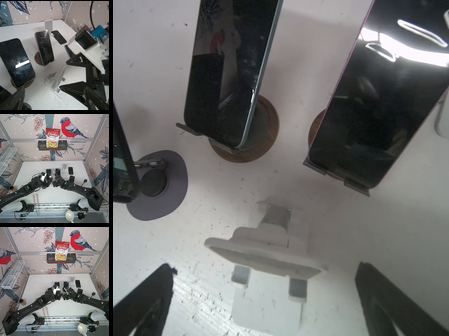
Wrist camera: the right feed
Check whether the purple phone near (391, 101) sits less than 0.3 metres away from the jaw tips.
Yes
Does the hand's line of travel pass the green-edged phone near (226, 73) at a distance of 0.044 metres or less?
No
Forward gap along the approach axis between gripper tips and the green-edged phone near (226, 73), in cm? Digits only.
12.1
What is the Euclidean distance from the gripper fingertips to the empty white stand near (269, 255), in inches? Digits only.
0.3
